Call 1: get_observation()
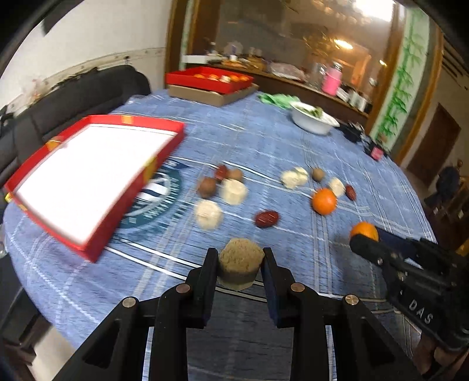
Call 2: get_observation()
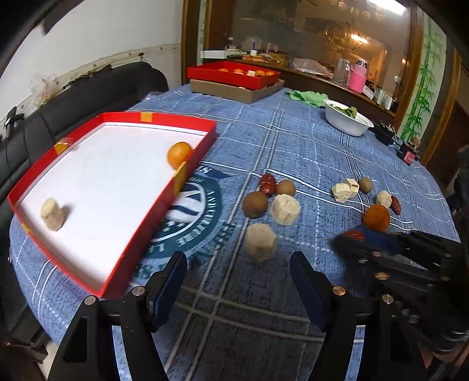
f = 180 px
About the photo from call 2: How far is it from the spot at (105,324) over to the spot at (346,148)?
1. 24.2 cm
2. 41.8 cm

2

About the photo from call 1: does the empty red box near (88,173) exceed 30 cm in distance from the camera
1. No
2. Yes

1

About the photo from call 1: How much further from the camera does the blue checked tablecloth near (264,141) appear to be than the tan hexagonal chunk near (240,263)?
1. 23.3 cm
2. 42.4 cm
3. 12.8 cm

1

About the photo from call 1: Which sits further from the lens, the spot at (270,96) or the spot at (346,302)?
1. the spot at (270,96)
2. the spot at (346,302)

1

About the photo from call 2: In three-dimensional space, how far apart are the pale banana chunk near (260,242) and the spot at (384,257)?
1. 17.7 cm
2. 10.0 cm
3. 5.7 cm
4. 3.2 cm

2

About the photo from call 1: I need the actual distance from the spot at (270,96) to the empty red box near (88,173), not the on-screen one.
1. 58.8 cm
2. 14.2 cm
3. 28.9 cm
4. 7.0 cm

1

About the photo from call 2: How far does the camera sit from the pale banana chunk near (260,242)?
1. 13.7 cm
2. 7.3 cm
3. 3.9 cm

1

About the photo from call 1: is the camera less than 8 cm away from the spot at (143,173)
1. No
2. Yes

1

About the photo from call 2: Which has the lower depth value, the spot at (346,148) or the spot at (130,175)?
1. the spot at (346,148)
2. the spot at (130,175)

2

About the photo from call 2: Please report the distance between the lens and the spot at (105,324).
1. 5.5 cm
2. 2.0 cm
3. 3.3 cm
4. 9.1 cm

1

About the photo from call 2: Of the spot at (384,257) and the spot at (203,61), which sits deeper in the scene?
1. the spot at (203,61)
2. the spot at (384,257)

1

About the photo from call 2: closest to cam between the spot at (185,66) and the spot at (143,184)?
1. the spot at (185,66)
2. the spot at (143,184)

2

